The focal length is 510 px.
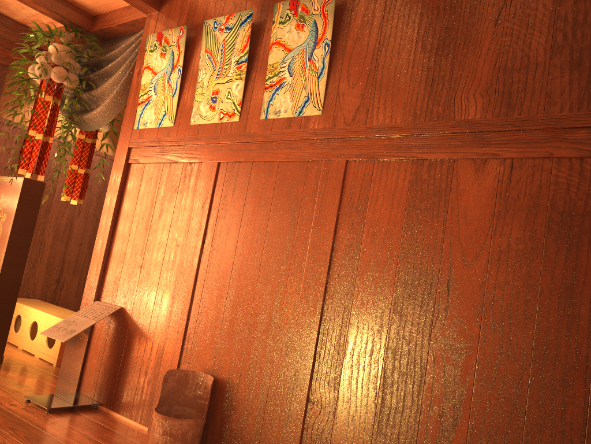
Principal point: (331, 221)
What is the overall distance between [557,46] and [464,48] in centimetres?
34

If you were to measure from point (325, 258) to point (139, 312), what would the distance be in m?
1.25

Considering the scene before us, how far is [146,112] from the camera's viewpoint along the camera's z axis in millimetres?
3105

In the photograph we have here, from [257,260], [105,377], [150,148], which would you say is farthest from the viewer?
[150,148]

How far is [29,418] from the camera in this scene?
8.12 ft

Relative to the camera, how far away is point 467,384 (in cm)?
175

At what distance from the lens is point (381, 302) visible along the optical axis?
6.56 feet

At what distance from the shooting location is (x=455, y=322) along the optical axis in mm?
1820

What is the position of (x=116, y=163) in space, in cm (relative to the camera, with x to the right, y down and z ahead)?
(-134, -36, 318)

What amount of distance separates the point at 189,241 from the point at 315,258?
83 centimetres

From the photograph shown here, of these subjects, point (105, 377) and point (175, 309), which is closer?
point (175, 309)

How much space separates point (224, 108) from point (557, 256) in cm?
181

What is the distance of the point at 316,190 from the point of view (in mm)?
2294

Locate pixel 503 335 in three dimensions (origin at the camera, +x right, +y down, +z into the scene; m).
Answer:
(0.58, 0.38, 1.72)

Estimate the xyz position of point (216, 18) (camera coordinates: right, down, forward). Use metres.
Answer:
(-0.63, -1.12, 2.83)

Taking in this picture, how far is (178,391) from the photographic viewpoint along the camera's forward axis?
2.42 m

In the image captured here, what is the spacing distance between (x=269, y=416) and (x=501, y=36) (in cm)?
180

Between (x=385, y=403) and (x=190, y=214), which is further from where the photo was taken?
(x=190, y=214)

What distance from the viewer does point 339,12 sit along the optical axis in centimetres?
240

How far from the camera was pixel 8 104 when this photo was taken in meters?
4.79

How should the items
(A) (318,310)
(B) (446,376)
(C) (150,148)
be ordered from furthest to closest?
(C) (150,148) > (A) (318,310) > (B) (446,376)

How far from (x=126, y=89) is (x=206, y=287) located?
1698 millimetres
